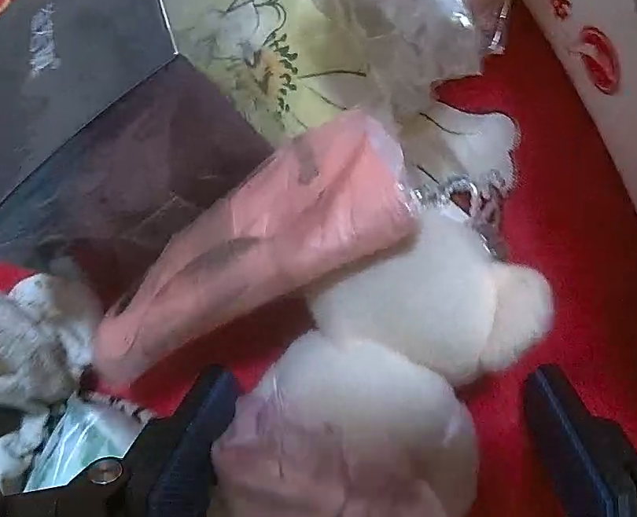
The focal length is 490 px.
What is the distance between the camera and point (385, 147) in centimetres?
9.3

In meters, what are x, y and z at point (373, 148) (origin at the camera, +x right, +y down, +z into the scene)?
(0.011, -0.021, 0.093)

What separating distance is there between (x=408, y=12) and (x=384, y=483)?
9.4 cm

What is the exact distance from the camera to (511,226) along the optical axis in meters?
0.113

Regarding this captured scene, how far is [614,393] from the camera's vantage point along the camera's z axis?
0.097 metres

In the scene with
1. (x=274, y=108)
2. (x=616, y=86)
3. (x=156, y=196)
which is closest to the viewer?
(x=616, y=86)

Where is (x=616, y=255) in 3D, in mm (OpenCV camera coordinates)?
(72, 0, 103)

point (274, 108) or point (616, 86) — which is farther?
point (274, 108)

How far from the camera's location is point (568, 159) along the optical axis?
4.29 inches

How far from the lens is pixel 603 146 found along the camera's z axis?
0.106 metres

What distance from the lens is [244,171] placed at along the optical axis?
11.9 cm

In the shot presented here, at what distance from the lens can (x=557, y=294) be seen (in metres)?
0.107

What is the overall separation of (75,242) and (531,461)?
0.401 feet

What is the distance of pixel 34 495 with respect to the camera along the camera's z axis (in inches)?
2.89

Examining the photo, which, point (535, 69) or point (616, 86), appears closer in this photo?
point (616, 86)

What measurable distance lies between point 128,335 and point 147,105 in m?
0.057

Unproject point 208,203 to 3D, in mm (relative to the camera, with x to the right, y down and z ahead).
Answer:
(-29, -14, 123)

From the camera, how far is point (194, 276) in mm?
107

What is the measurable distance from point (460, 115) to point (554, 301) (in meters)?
0.054

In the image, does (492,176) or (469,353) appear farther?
(492,176)

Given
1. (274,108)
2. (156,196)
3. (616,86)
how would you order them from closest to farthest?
(616,86), (156,196), (274,108)

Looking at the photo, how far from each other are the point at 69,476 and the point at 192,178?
8.5 cm

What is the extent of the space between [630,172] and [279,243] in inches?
3.19
